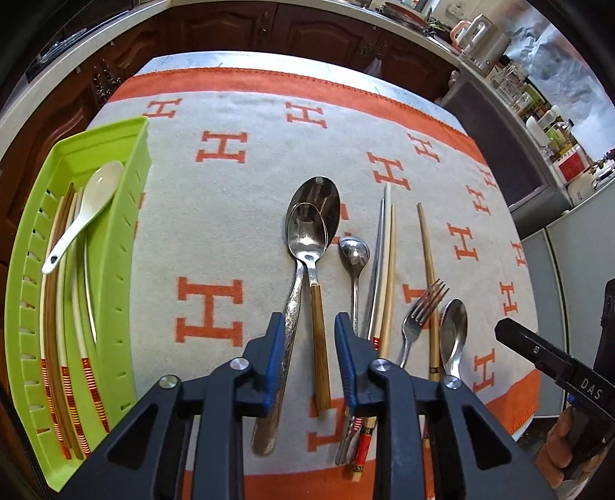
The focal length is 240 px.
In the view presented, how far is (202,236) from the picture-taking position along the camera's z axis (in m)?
0.16

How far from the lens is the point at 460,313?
0.18 metres

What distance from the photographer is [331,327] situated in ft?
0.53

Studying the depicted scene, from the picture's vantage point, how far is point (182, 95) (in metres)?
0.21

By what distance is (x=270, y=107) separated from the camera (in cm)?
23.0

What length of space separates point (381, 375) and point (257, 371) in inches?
1.70

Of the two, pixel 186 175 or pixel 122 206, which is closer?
pixel 122 206

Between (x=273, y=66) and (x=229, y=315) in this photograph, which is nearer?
(x=229, y=315)

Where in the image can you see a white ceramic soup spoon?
[83, 219]

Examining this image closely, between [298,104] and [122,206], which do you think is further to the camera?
[298,104]

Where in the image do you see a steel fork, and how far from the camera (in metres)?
[421,315], 0.181 metres

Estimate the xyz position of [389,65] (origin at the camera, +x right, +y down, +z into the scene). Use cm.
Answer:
(31.8, -74.2, 62.9)

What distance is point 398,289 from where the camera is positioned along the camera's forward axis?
0.19 meters

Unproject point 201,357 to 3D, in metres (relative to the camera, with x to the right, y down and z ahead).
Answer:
(-0.068, 0.063, 0.133)

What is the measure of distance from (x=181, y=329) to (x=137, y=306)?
3.8 cm

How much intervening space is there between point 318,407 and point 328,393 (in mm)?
13

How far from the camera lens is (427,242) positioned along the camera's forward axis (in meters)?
0.21

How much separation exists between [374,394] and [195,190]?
0.19 meters

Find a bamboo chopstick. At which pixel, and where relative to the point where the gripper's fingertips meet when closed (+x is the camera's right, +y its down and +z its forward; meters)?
(429,277), offset (0.115, -0.019, 0.068)

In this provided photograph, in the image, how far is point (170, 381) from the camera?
0.06 meters
